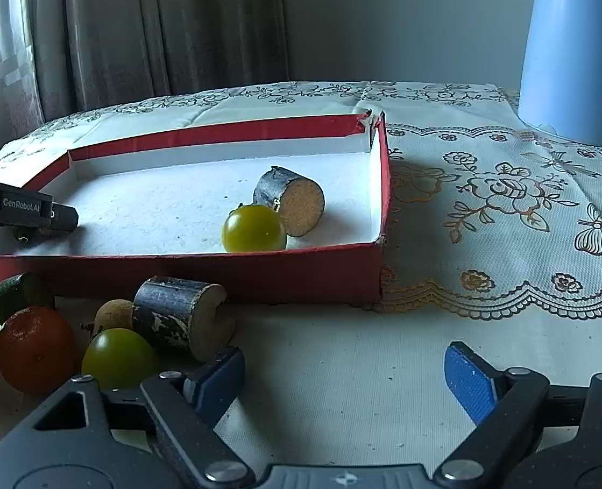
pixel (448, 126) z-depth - 39.5 cm.
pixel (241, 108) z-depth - 51.2 cm.
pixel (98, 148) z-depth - 36.1 cm.
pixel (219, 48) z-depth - 113.0 cm.
